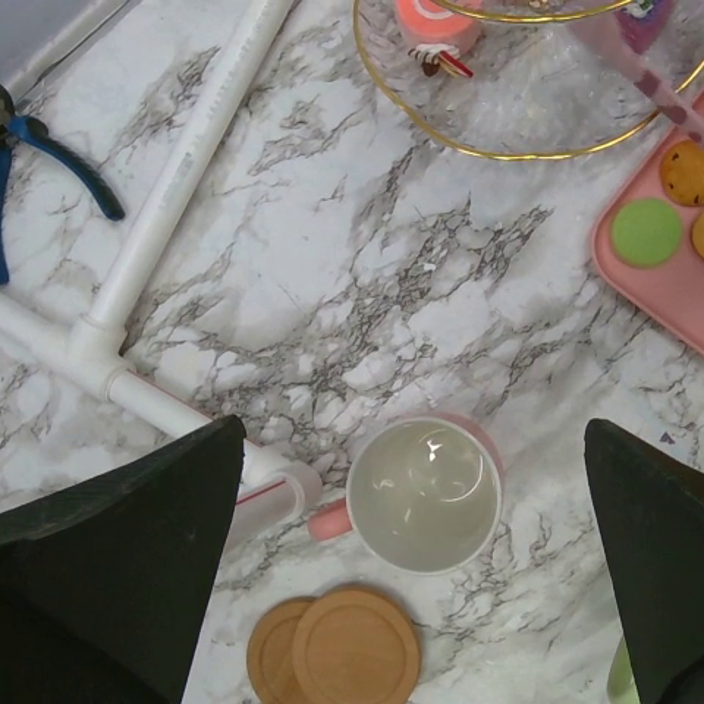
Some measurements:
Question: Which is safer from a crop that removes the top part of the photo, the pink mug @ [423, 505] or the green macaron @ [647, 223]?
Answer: the pink mug

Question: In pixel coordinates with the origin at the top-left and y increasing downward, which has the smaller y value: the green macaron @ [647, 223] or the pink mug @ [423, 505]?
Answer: the green macaron

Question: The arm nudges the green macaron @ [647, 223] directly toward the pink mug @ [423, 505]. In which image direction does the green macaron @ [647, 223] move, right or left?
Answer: left

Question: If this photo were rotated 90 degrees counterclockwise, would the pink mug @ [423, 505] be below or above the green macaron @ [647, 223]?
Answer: below

